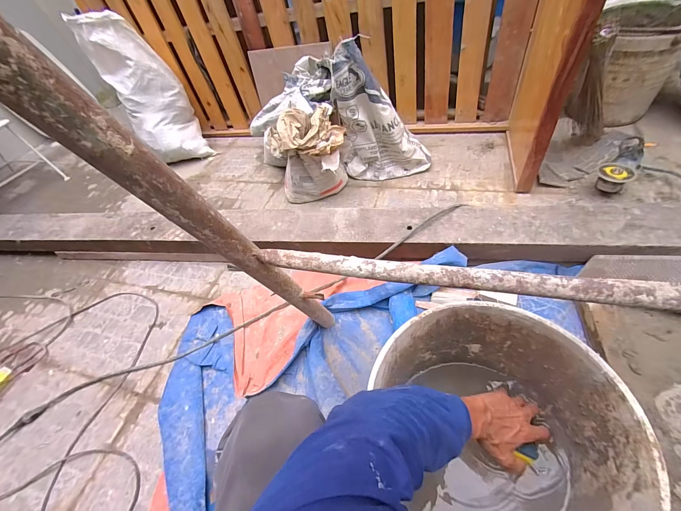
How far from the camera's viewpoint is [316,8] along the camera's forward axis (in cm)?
111.8

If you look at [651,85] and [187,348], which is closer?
[187,348]

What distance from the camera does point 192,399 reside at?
0.740m

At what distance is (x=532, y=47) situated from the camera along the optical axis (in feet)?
3.240

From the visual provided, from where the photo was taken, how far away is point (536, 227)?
768 millimetres

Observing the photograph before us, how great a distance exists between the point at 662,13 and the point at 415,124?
33.95 inches

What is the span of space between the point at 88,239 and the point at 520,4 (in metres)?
1.683

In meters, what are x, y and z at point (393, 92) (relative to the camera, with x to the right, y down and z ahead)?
(0.224, -0.693, 1.274)

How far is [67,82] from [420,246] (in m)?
0.742

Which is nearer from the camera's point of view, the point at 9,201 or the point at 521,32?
the point at 521,32

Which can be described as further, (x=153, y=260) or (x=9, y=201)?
(x=9, y=201)

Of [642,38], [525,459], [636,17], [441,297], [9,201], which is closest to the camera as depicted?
[525,459]

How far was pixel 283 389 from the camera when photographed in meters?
0.730

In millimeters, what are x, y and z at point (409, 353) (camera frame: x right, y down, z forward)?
(114, 161, 493)

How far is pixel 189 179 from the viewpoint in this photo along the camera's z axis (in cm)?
142.5

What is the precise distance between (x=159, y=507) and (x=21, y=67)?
2.579 ft

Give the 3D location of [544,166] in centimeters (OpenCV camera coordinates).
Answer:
(70.3, -30.7, 102.8)

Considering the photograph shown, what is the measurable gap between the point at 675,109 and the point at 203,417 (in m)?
1.785

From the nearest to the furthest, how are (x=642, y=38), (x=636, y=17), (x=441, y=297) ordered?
(x=441, y=297) < (x=642, y=38) < (x=636, y=17)

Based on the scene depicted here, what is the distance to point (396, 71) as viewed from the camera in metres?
1.209

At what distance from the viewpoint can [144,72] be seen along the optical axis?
1244 millimetres

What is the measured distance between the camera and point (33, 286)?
1.153 metres

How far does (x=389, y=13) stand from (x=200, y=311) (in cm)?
121.0
